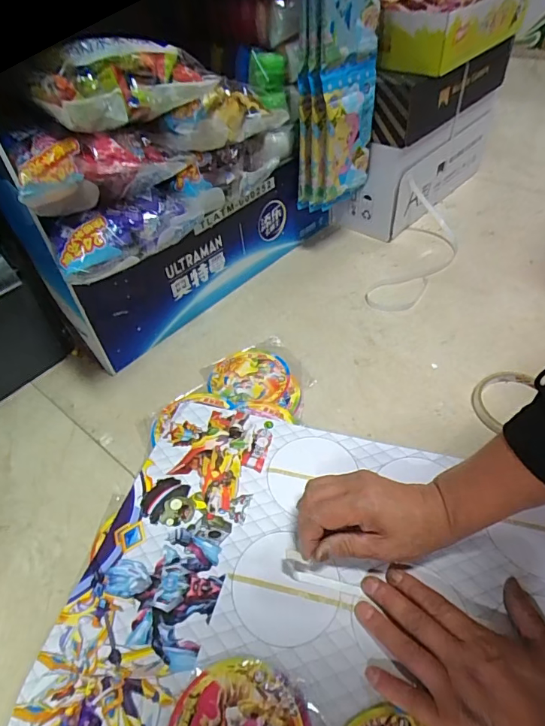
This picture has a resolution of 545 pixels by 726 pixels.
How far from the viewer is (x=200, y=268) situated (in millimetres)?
603

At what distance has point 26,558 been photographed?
41.4cm

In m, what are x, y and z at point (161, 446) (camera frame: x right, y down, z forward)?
(-0.116, 0.088, 0.472)

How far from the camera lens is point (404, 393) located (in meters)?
0.511

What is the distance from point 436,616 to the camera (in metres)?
0.336

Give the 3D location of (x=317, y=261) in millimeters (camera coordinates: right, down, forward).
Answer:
(71, -159, 709)

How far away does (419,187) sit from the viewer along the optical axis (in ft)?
2.331

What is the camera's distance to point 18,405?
546mm

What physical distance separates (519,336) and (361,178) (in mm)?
313

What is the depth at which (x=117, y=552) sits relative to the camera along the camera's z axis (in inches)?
15.46

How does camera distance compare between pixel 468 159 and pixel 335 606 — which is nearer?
pixel 335 606

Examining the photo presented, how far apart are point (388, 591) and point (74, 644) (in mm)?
247

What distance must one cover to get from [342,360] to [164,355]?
0.758 ft

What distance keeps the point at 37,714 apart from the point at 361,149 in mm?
695

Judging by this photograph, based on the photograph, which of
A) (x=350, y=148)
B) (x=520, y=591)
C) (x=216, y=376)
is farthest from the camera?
(x=350, y=148)

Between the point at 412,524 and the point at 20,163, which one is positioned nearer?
the point at 412,524

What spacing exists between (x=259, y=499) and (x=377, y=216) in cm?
50.0

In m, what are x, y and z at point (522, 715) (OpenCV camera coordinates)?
(0.157, 0.221, 0.282)

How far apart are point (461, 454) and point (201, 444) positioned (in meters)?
0.263

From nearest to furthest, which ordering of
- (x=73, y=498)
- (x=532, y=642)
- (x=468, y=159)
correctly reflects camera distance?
(x=532, y=642) < (x=73, y=498) < (x=468, y=159)

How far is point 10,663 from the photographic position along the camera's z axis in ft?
1.164

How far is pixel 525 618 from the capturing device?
33.4 centimetres
